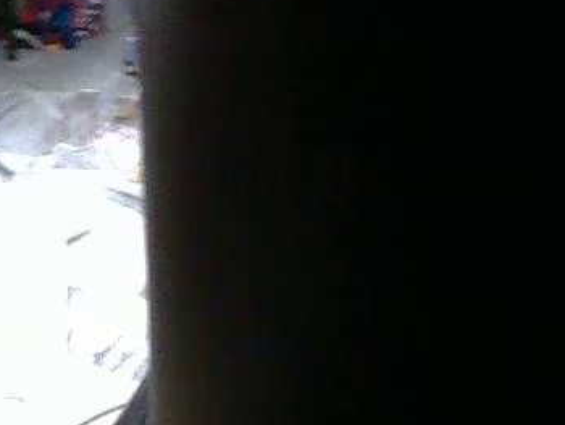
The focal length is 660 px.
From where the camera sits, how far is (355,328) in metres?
0.063

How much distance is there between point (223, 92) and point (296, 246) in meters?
0.016

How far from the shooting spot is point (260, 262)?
0.064 metres

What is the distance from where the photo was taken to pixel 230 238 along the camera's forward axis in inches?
2.56

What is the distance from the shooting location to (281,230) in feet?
0.208

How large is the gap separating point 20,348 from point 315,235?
1244 millimetres

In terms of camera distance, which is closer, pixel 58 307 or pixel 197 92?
pixel 197 92

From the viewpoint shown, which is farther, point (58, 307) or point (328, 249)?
point (58, 307)

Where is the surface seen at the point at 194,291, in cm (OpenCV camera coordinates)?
(-0.9, 0.8, 6.8)

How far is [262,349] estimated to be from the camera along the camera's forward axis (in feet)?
0.218

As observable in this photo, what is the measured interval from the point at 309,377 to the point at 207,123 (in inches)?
1.07

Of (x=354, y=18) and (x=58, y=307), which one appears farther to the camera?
(x=58, y=307)

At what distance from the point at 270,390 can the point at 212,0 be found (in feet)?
0.127

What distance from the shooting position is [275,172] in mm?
62

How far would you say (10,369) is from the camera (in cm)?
112.6

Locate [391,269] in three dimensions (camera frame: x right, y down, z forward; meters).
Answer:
(0.010, 0.005, 0.062)

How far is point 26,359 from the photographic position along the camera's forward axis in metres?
1.153

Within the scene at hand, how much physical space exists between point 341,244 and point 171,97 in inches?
0.86

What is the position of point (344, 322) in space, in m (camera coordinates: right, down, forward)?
(0.006, 0.011, 0.063)

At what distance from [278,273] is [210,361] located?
0.044ft

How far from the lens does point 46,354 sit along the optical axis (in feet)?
3.846
